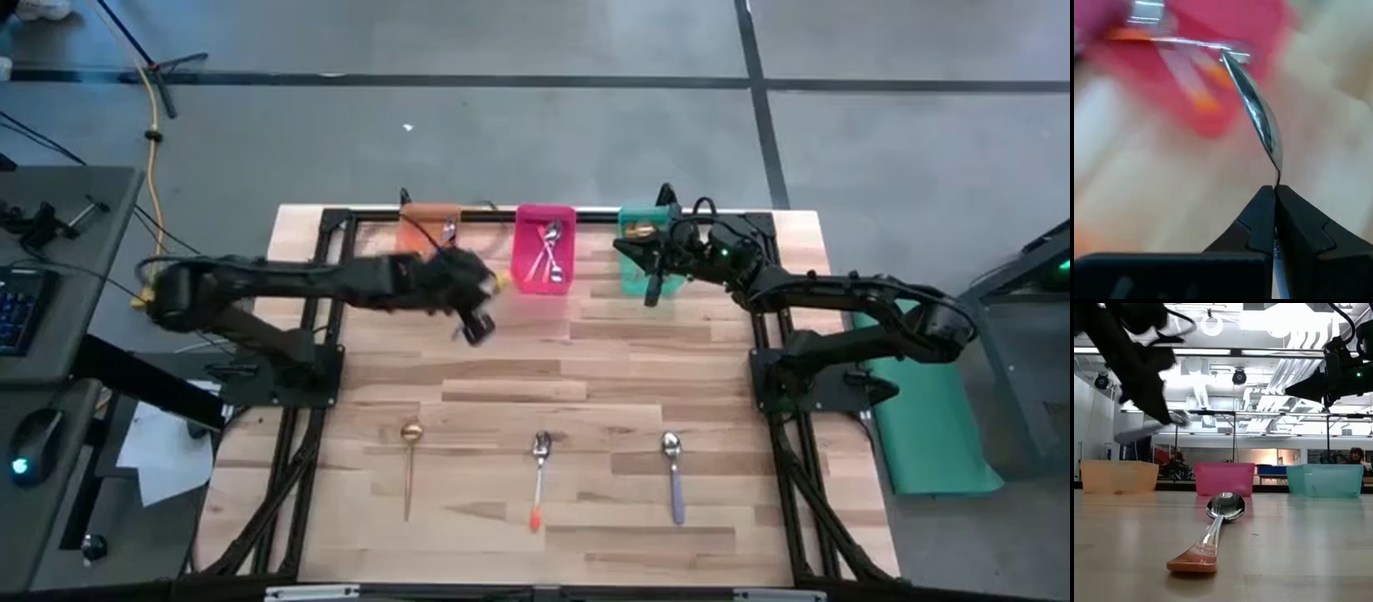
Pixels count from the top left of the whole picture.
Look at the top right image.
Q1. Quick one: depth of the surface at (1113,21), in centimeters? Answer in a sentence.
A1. The distance between the lens and the surface at (1113,21) is 29.1 cm.

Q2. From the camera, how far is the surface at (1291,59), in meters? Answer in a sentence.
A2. The estimated depth of the surface at (1291,59) from the camera is 0.270 m.

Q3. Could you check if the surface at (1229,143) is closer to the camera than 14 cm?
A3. No

